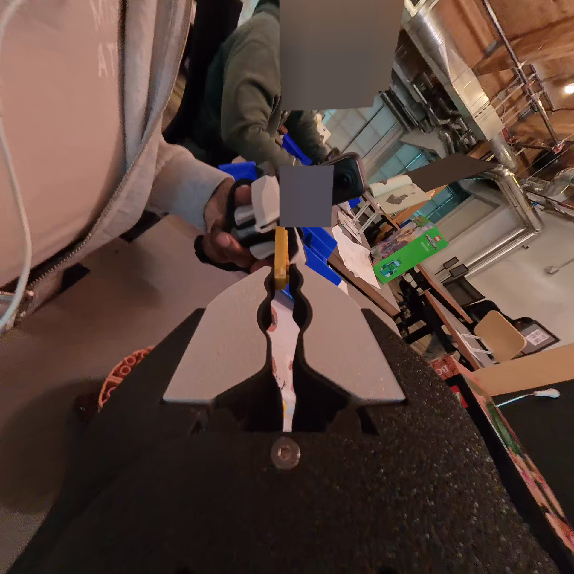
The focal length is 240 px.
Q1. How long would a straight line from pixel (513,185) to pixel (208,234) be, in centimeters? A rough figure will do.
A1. 574 cm

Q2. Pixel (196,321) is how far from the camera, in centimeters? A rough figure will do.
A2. 9 cm

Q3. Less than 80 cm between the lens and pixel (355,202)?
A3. No

